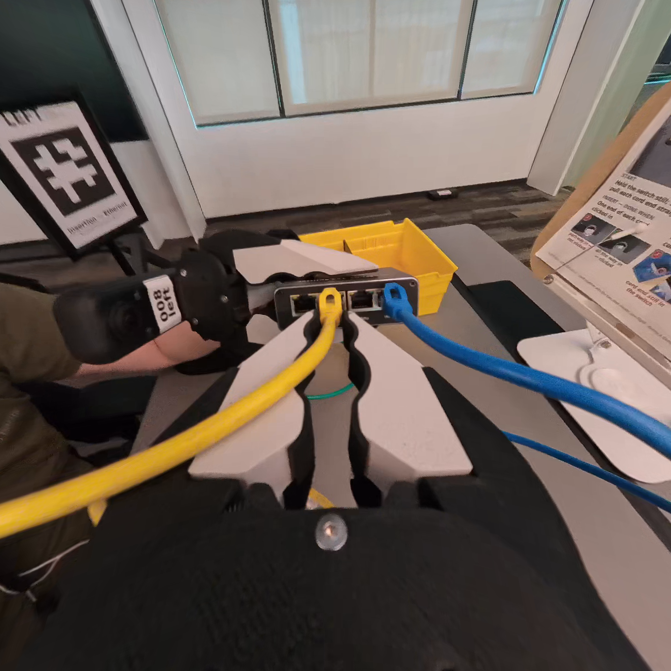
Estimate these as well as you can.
pixel (x=394, y=238) vs pixel (x=610, y=344) depth delta: 19.7 cm
more distant: pixel (x=524, y=259) or pixel (x=386, y=128): Pixel (x=386, y=128)
pixel (x=641, y=286)–pixel (x=80, y=203) distance: 105.1 cm
range to pixel (x=80, y=203): 68.8 cm
camera range to pixel (x=585, y=57): 226.4 cm
pixel (x=641, y=286) distance from viewpoint: 28.4 cm
